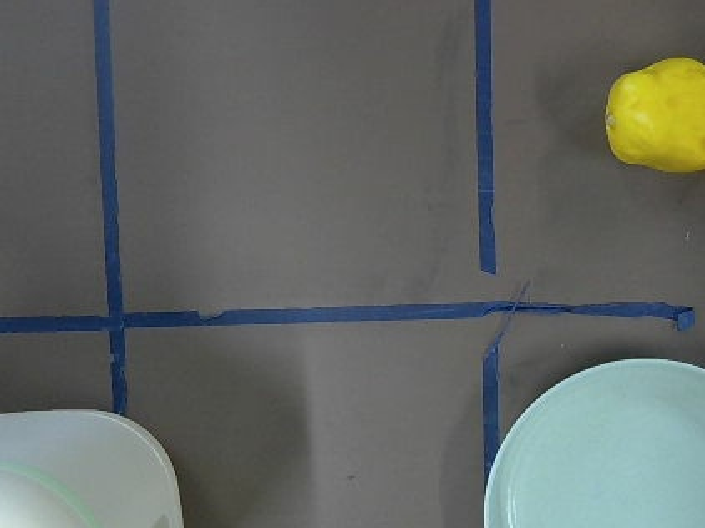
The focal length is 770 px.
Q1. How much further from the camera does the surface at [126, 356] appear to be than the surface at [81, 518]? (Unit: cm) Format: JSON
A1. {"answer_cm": 15.5}

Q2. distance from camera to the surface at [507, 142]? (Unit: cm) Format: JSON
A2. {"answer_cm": 48.9}

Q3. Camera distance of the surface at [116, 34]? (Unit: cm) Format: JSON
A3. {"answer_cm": 50.4}

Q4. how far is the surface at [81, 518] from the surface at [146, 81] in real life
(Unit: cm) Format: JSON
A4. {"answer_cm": 27.5}

